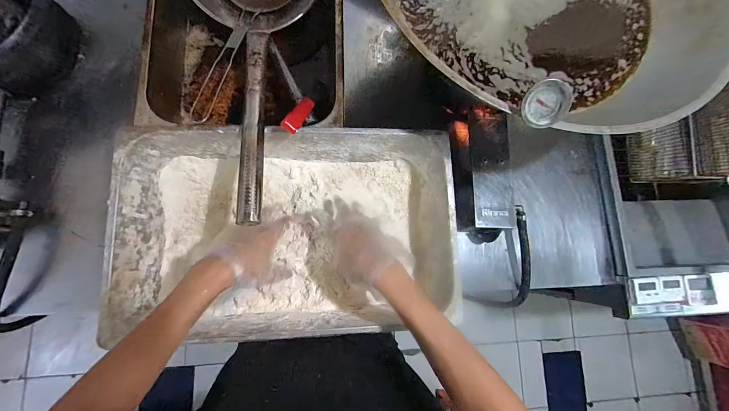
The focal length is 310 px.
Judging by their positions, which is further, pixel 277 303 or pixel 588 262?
pixel 588 262

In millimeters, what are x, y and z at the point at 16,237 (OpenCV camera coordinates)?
(-590, 54, 523)

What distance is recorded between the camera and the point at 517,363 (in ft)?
4.932

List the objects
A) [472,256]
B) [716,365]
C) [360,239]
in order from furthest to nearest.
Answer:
[716,365] → [472,256] → [360,239]

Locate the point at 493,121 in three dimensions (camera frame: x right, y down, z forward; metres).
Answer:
(0.264, -0.172, 0.630)

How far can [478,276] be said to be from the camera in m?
0.666

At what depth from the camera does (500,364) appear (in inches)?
61.97

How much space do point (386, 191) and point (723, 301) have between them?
37.72 inches

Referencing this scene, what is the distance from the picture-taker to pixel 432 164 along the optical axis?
0.554 m

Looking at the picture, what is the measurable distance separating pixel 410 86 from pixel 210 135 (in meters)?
0.464

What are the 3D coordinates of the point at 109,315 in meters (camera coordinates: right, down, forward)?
(-0.354, 0.152, 0.429)

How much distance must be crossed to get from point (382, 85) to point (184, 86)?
1.380 ft

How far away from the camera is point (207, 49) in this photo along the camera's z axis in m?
0.619

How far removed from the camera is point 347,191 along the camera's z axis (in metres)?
0.640

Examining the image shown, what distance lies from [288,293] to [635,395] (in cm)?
197.0

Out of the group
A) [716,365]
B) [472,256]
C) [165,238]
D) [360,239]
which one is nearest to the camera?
[360,239]

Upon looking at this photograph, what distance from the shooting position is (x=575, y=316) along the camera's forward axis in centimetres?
152.1

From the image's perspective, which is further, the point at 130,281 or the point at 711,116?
the point at 711,116

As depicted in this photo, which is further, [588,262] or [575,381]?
[575,381]

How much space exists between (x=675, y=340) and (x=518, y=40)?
6.566 ft

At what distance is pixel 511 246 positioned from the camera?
0.668 meters

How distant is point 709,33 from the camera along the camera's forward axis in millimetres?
477

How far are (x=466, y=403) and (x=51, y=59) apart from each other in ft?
2.995
